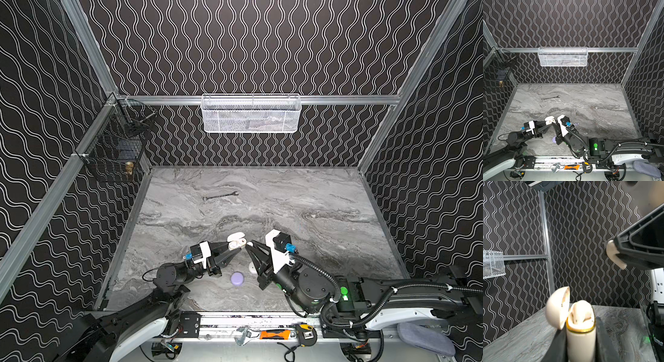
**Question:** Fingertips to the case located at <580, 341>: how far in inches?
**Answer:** 1.2 inches

